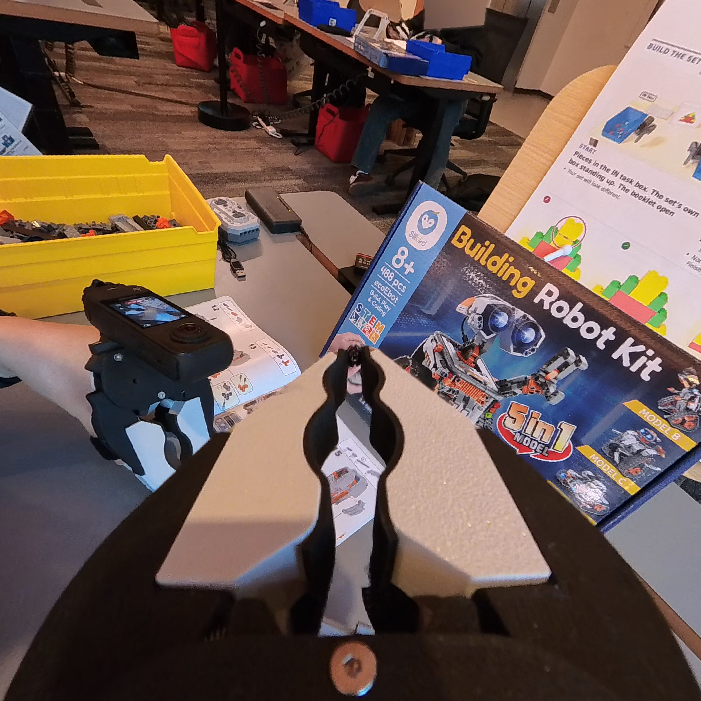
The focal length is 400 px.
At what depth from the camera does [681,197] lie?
12.99 inches

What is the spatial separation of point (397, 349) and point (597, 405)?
188 millimetres

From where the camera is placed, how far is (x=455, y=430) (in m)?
0.093

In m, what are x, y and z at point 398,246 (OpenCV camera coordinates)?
(0.051, -0.103, 0.422)

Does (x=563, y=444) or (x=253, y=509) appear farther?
(x=563, y=444)

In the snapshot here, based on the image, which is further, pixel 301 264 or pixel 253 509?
pixel 301 264

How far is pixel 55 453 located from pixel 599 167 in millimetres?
558

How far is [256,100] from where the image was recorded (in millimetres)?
3646

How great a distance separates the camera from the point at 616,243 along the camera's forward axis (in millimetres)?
362

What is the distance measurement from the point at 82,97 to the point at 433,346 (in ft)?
12.084

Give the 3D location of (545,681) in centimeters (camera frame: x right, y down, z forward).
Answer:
(2.4, 4.0, 4.4)

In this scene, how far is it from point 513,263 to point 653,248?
0.387ft

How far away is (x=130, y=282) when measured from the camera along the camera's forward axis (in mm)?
516

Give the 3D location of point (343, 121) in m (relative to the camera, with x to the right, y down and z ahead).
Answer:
(-0.039, -1.497, 2.841)

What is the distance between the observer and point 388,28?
2.264 metres

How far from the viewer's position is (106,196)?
62.3 centimetres

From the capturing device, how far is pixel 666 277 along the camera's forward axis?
1.105 feet

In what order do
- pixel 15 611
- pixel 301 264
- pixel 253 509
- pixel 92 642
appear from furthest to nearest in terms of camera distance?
pixel 301 264 → pixel 15 611 → pixel 253 509 → pixel 92 642

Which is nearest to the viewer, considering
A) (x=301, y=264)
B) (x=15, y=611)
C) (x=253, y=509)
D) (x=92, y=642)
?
(x=92, y=642)

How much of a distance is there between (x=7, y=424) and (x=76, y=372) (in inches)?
6.02

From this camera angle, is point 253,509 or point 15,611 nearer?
point 253,509

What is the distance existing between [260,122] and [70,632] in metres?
3.661

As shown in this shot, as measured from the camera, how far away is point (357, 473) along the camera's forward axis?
0.409m
